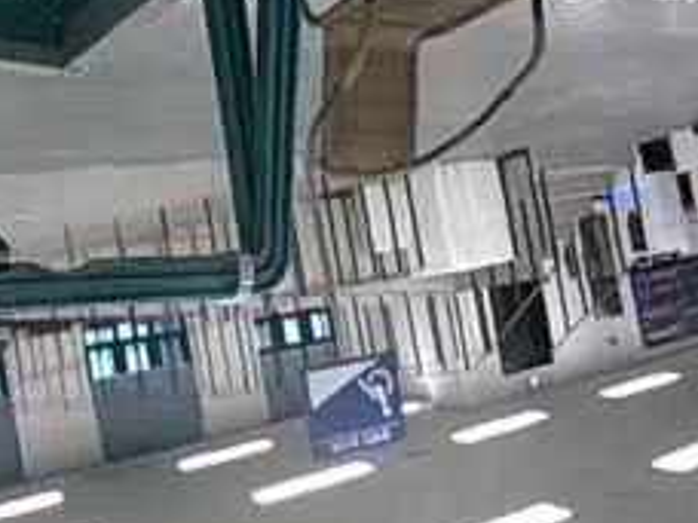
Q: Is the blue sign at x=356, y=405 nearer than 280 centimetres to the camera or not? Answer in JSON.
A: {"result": false}
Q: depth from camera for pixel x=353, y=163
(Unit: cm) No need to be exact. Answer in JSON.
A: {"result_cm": 178}
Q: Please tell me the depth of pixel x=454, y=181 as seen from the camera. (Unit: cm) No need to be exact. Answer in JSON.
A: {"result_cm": 543}
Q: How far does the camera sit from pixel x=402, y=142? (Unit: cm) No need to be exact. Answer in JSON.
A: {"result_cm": 186}
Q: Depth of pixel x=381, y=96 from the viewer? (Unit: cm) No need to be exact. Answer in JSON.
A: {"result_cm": 182}
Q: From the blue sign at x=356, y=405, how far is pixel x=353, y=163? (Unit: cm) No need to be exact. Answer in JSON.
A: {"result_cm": 239}
